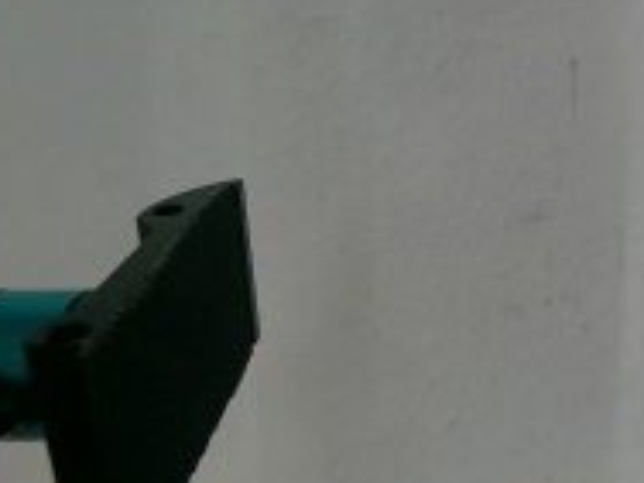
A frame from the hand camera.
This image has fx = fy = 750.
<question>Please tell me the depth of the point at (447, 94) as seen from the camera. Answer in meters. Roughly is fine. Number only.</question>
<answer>0.19</answer>
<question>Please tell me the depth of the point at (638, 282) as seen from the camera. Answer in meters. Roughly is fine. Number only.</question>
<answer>0.21</answer>
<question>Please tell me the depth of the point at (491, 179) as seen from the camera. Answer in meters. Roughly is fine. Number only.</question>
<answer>0.20</answer>
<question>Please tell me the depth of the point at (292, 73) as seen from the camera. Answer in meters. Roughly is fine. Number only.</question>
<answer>0.19</answer>
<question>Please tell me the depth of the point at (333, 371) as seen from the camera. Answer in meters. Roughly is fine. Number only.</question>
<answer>0.21</answer>
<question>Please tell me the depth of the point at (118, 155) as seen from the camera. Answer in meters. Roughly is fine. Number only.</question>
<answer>0.19</answer>
